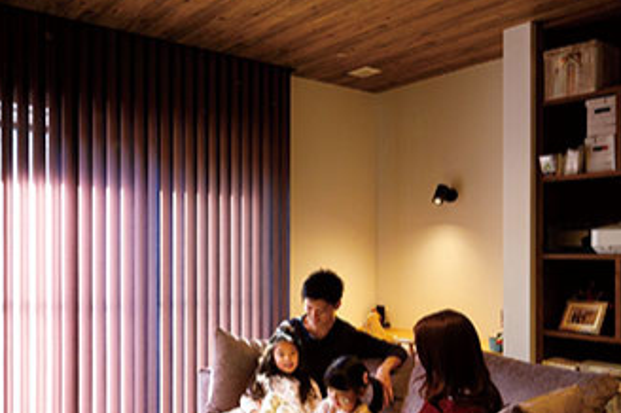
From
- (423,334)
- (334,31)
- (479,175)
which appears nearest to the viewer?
(423,334)

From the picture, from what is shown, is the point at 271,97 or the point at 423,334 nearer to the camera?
the point at 423,334

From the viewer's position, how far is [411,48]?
431 centimetres

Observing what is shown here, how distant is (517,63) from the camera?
3985mm

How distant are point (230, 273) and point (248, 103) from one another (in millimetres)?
1205

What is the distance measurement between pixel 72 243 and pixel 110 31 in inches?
51.7

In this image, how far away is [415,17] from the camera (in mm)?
3764

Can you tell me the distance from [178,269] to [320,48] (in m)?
1.75

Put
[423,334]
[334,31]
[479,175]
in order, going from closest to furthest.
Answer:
1. [423,334]
2. [334,31]
3. [479,175]

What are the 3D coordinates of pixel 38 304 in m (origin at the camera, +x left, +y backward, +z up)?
(1.53, -3.16, -0.55)

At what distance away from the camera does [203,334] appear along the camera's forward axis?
12.7 ft

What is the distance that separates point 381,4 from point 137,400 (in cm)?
266

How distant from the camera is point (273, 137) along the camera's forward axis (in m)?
4.46

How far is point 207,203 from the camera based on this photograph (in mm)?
3979

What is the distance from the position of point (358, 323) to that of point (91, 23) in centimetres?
307

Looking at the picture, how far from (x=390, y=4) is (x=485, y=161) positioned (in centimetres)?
154

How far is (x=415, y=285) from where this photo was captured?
4984 mm

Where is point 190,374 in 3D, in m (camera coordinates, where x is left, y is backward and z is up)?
(0.79, -3.79, -1.09)

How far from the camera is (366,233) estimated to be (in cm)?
521

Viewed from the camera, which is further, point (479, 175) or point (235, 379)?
point (479, 175)

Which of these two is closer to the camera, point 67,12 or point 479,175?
point 67,12

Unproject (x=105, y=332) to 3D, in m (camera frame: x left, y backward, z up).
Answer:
(1.22, -3.39, -0.75)

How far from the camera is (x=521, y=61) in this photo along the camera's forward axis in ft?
13.0
